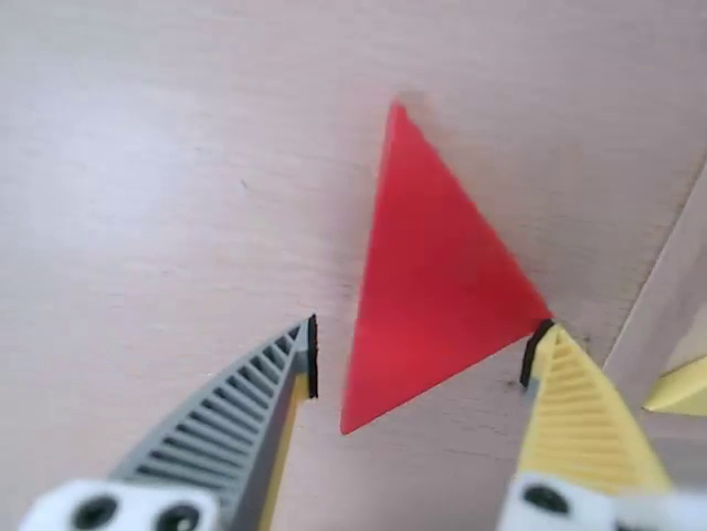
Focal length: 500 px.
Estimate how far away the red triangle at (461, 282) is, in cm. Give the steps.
Physical size ≈ 4.4 cm
Edge pixels: (366, 267), (538, 295)
Apparent size = √((538 − 366)² + (295 − 267)²) = 174 px
Distance = focal length × physical size ÷ apparent size = 500 × 4.4 ÷ 174 = 12.6 cm
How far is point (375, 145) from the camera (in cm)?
11.4
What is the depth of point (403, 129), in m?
0.110
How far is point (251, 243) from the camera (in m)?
0.125
